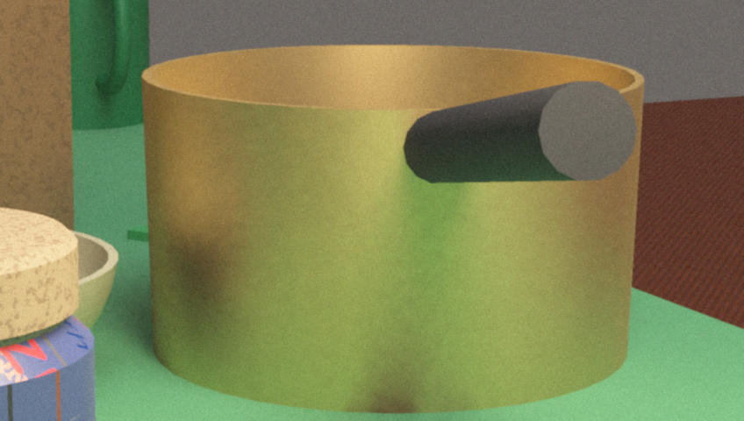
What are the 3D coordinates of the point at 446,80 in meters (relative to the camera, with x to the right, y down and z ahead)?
(0.028, -0.050, 0.751)

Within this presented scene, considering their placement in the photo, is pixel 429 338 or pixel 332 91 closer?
pixel 429 338

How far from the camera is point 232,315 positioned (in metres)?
0.62

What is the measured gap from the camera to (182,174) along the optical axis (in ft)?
2.06

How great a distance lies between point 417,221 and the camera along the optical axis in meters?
0.60

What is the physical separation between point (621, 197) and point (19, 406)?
1.128 feet

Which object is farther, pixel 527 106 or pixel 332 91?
pixel 332 91

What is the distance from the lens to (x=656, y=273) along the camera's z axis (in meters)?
4.06

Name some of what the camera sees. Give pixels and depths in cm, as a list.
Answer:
- pot (375, 231): 59.7 cm

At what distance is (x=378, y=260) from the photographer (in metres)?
0.60

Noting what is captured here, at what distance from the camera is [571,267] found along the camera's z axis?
2.040ft

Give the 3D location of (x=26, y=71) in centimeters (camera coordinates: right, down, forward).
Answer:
(-14.3, -5.8, 82.0)

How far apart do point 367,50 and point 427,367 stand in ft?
0.60

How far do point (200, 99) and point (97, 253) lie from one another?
2.63 inches

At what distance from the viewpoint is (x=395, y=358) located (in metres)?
0.61

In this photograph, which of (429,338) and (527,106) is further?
(429,338)

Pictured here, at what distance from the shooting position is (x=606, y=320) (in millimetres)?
643
